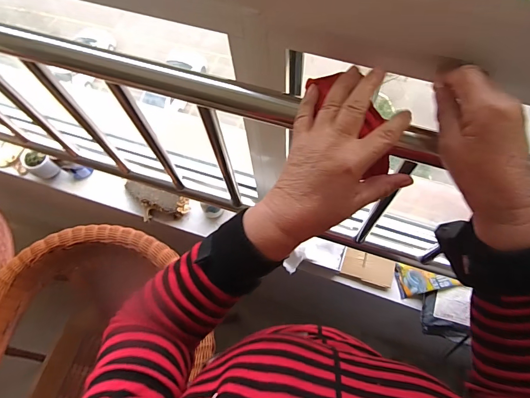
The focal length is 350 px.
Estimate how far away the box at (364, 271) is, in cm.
81.7
